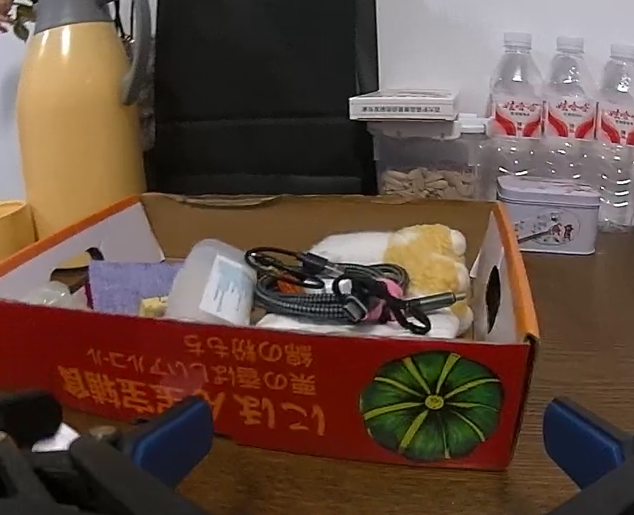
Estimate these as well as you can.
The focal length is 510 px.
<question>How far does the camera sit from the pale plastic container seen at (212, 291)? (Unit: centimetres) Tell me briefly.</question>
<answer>24.4 centimeters from the camera.</answer>
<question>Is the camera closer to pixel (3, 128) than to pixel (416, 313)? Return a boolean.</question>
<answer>false</answer>
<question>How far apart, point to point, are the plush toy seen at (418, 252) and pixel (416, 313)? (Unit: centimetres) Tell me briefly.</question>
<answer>roughly 10.0 centimeters</answer>
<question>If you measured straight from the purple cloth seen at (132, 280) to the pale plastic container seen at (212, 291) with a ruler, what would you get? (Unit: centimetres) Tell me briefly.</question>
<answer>13.1 centimeters or so.</answer>
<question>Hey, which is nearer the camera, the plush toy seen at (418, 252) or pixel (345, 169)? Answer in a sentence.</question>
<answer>The nearer one is the plush toy seen at (418, 252).</answer>
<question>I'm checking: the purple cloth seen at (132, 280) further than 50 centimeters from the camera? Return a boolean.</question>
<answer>false</answer>
